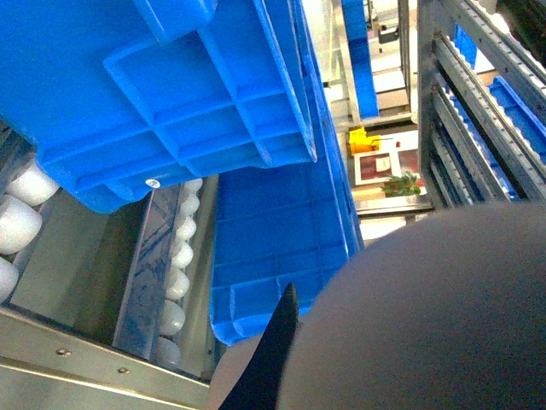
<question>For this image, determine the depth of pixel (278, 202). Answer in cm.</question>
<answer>The depth is 41.9cm.</answer>
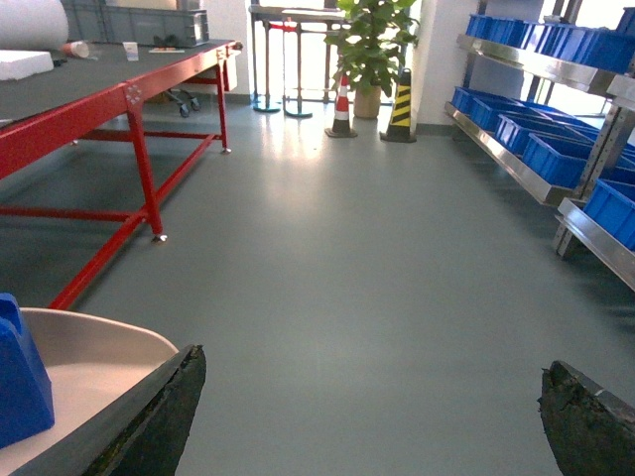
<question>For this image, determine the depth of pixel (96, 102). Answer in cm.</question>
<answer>The depth is 141.8cm.</answer>
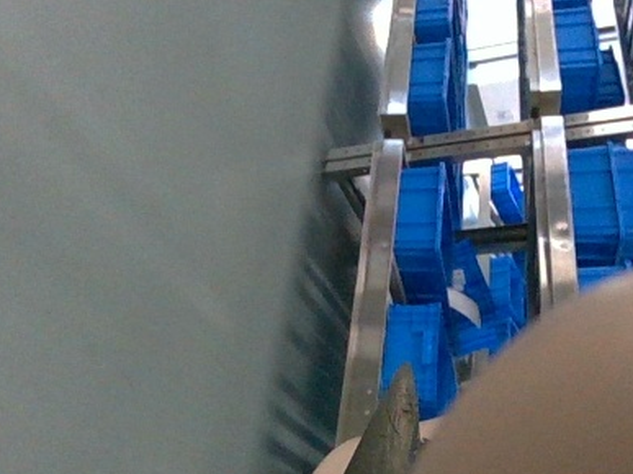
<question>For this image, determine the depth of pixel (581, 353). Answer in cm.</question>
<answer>The depth is 6.7cm.</answer>
